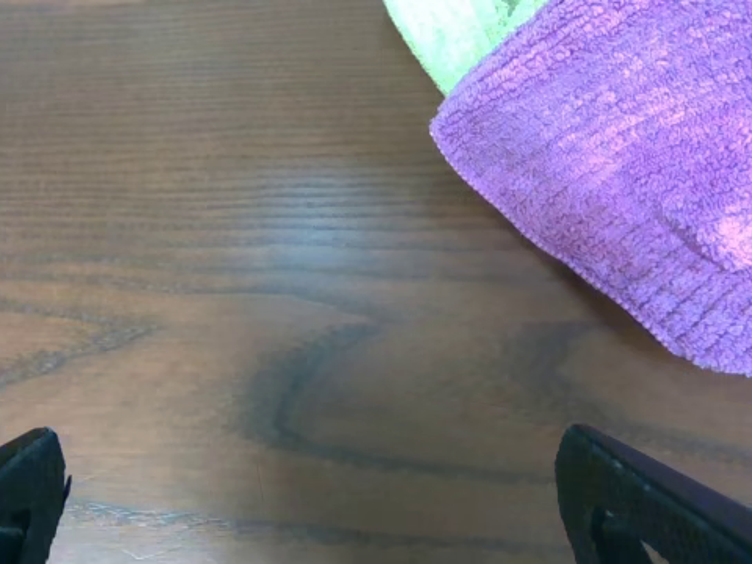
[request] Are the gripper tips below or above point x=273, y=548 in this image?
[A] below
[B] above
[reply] [B]
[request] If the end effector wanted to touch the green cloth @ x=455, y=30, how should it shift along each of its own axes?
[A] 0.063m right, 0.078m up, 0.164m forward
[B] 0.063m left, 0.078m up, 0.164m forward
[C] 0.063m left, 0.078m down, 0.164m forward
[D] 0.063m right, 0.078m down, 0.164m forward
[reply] [A]
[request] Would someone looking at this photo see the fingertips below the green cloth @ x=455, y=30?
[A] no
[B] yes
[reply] [B]
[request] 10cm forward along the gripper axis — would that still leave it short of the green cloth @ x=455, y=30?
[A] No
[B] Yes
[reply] [B]
